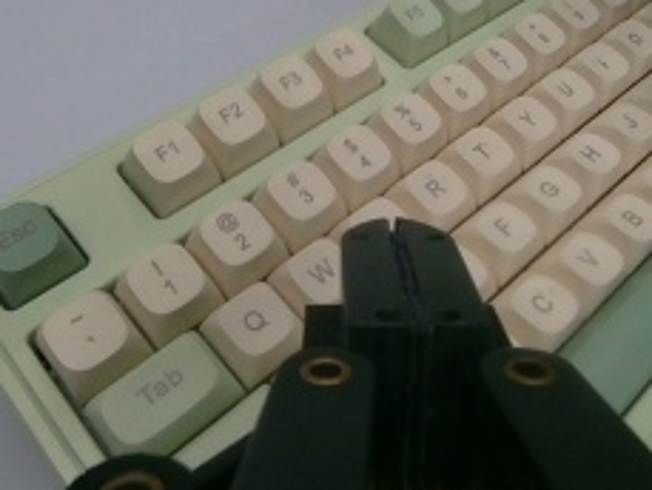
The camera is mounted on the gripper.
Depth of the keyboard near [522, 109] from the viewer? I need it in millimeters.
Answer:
172 mm
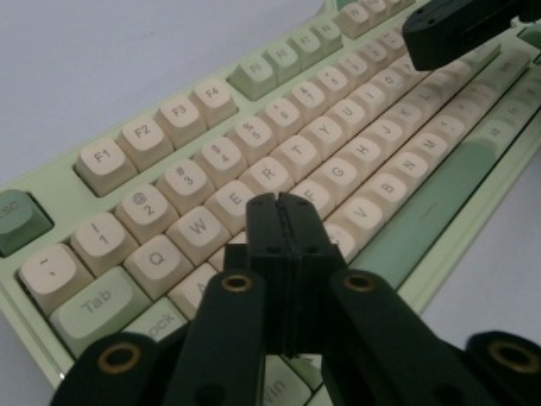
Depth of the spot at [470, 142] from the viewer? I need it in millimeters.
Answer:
186 mm
